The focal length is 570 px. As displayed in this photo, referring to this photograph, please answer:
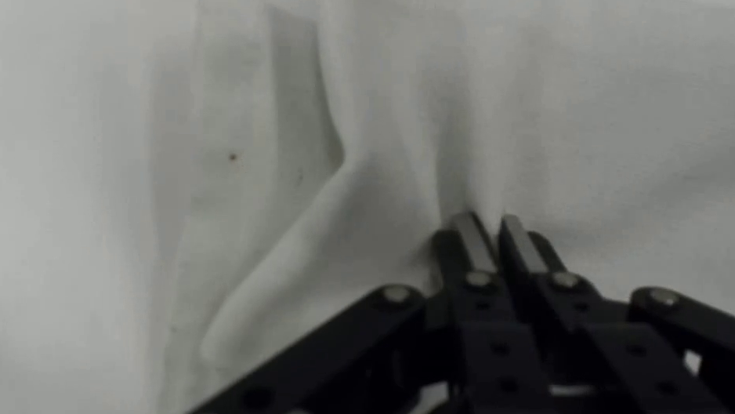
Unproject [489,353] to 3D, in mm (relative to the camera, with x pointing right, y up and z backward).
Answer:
(21, -25, -97)

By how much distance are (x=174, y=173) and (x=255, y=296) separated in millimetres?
44

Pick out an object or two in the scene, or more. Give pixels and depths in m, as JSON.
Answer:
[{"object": "white towel", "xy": [395, 105], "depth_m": 0.161}]

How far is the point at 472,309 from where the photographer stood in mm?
118

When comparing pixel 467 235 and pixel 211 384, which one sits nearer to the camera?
pixel 467 235

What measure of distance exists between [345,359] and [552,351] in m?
0.048

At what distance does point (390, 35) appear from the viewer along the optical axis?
162mm

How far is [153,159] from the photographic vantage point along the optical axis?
174mm

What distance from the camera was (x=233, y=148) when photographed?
0.169 metres

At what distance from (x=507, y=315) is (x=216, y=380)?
10.0 centimetres

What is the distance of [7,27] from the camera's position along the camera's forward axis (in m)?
0.174

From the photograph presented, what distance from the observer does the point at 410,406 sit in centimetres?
12.3

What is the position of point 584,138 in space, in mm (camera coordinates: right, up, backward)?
(63, 20, -165)

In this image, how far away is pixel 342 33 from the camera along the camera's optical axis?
0.159m

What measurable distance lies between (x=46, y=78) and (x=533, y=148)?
0.482 feet

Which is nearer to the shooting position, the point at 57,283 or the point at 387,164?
the point at 387,164

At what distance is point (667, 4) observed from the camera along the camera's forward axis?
0.162 metres
